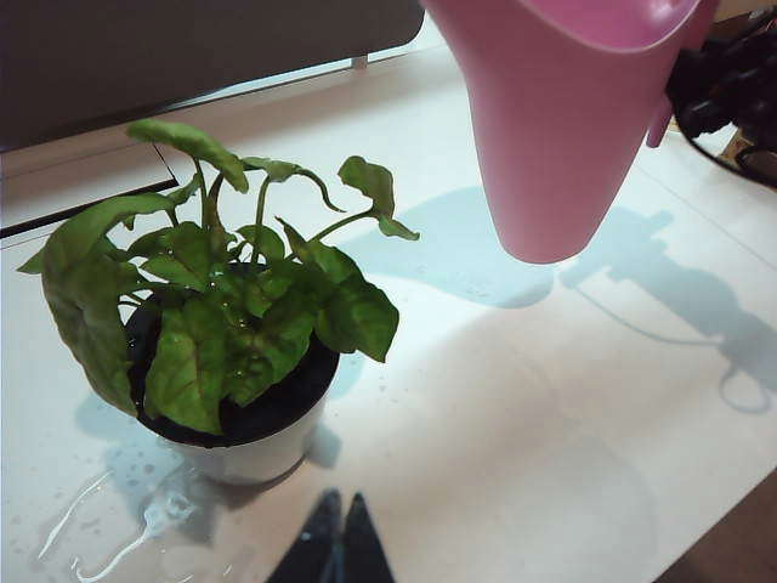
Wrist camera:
(1) Which side would I find the plant at pixel (232, 315) on relative to my fingers, left or right?
Solution: left
(2) Which side would I find the can at pixel (559, 120) on relative to my fingers, left or right?
Solution: right
(3) Robot, how far forward along the tool axis is the can at pixel (559, 120) from your fingertips? Give it in inches. No need to be exact. Digits only.
Solution: 12
(4) After going 10 in forward, am I still short of the plant at pixel (232, 315)?
Solution: No
